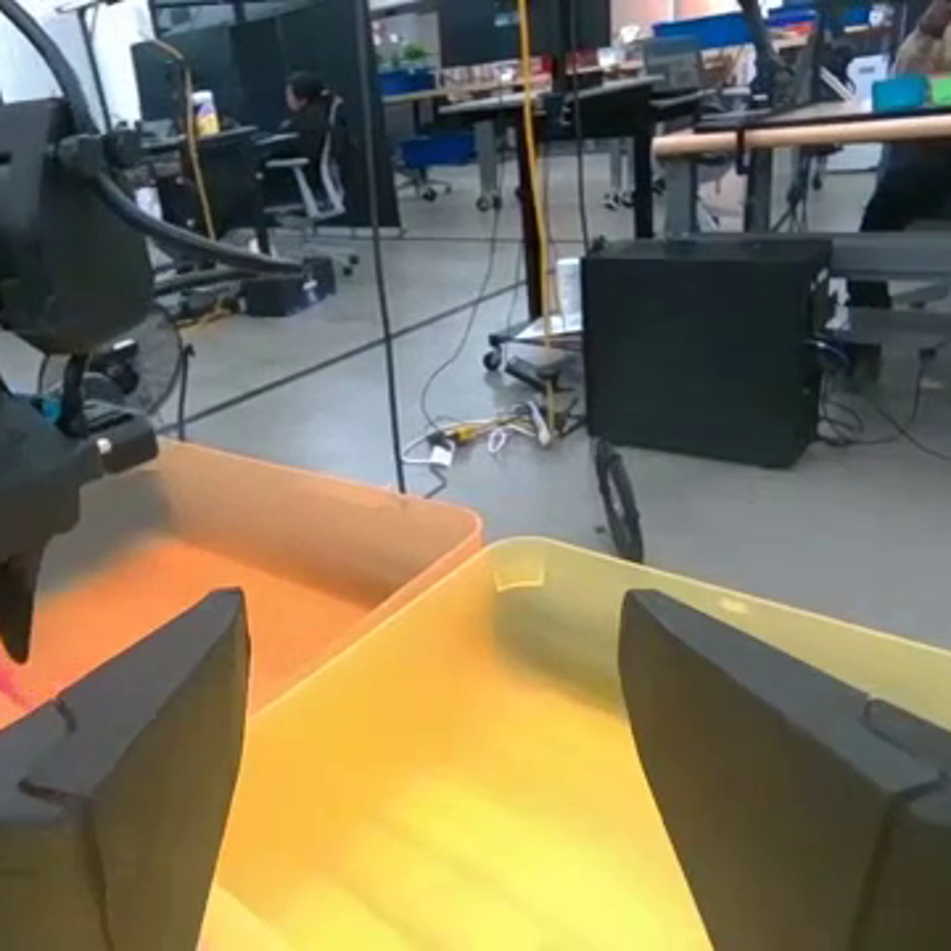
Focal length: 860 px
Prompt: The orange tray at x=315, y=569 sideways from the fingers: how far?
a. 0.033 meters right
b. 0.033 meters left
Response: b

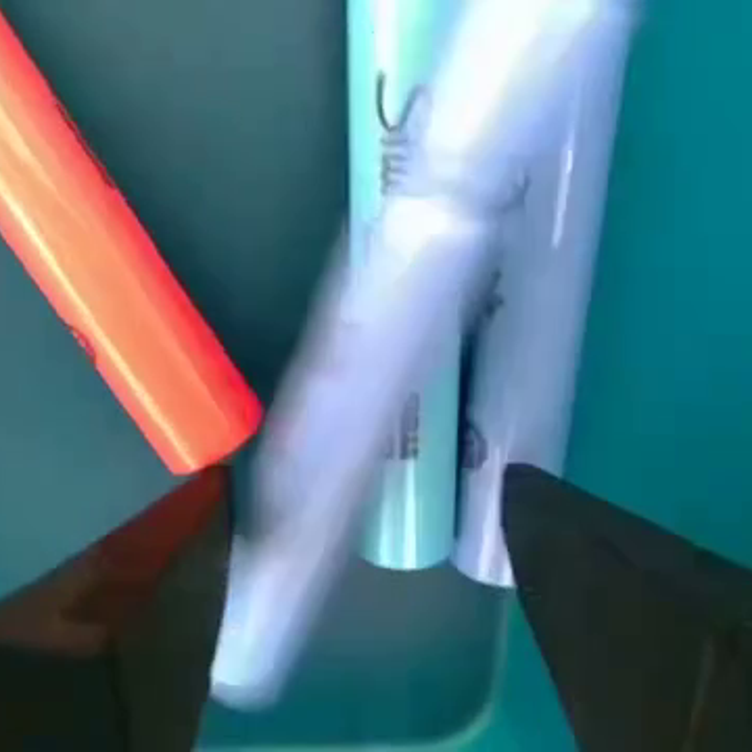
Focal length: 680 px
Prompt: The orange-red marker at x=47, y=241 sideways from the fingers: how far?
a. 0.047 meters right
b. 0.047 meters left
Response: b

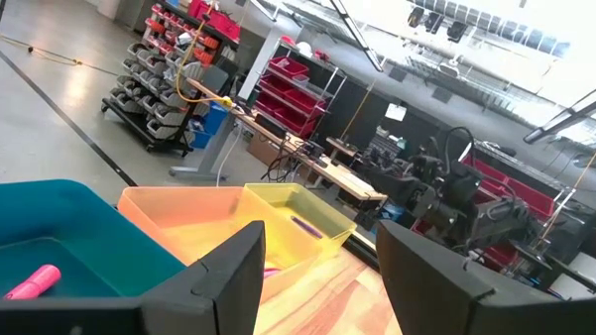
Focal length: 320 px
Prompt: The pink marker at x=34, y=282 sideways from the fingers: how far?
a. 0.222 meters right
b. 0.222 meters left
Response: b

